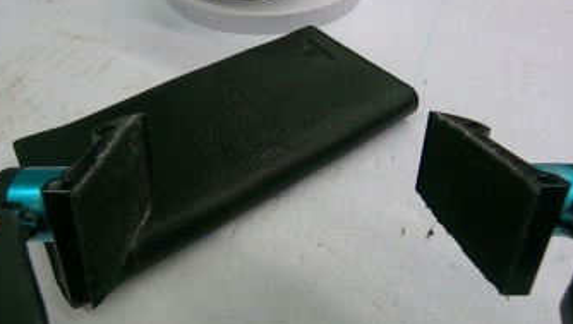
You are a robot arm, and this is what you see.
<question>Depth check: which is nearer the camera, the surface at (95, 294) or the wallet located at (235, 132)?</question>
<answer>The surface at (95, 294) is nearer.</answer>
